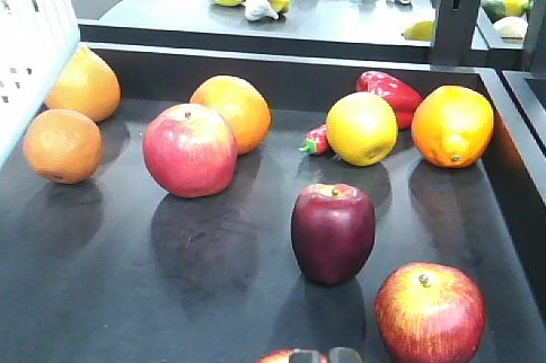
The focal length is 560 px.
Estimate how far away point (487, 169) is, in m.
0.672
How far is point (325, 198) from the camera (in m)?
0.460
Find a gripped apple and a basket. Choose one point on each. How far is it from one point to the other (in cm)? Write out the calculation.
Gripped apple: at (429, 303), depth ≈ 36.9 cm
Basket: at (18, 42), depth ≈ 41.2 cm
Offset across the image ≈ 34.7 cm
Depth offset = 41.2 − 36.9 = 4.3 cm
Total distance = √(offset across the image² + depth offset²) = √(34.7² + 4.3²) = 35.0 cm
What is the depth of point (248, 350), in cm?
43.0
